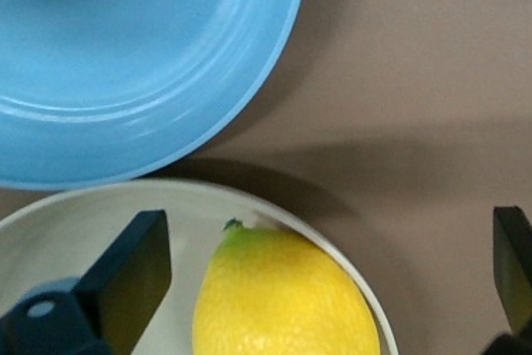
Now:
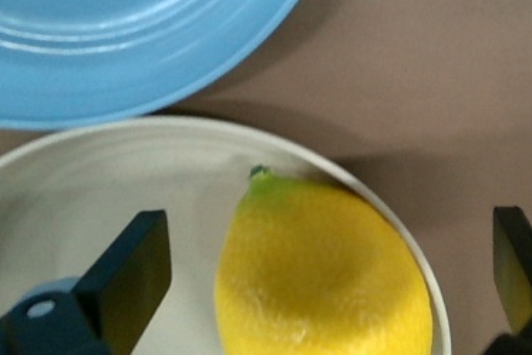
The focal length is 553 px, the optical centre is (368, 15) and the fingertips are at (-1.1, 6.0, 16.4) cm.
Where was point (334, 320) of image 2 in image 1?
out of view
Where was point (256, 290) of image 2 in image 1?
[224, 329]
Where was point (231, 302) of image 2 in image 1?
[203, 339]
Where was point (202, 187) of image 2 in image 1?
[188, 236]
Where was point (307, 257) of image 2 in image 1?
[267, 301]
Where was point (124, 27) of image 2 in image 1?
[126, 98]
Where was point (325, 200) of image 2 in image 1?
[286, 252]
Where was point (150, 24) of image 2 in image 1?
[147, 97]
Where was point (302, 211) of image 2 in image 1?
[265, 262]
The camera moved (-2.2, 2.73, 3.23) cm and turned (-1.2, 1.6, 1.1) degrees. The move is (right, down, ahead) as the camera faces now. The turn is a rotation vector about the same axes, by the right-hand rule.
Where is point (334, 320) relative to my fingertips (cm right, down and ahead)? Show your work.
In image 1: out of view, so can't triangulate
Depth ≈ 16.1 cm
Right of the camera = (x - centre x) · depth / focal length = (334 - 368) · 16.1 / 553 = -1.0 cm
Down from the camera = (y - centre y) · depth / focal length = (320 - 15) · 16.1 / 553 = 8.9 cm
From the fingertips = (right, down, depth) - fingertips = (-1.0, 8.9, 16.1) - (-1.1, 6.0, 16.4) = (0.1, 2.9, -0.3) cm
Would the fingertips close on that exact spot? no
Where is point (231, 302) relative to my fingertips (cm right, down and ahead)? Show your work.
In image 1: (203, 339)
Lens distortion: small
With the camera's turn undone = (203, 339) rotated by (1.2, -1.6, -1.1) degrees = (194, 330)
Parallax in x = 194 - 231 = -37 px
Pixels from centre = 194 - 368 = -174 px
Depth = (focal length · move right - pixels from centre · move ahead) / parallax = (553 · (-2.2) - (-174) · 3.23) / (-37) = (-1216.6 - (-562.02)) / (-37) = -654.58 / (-37) = 17.7 cm
Right of the camera ≈ -4.5 cm
Down from the camera ≈ 9.3 cm
From the fingertips = (right, down, depth) - fingertips = (-4.5, 9.3, 17.7) - (-1.1, 6.0, 16.4) = (-3.4, 3.3, 1.3) cm
Would the fingertips close on that exact spot? no
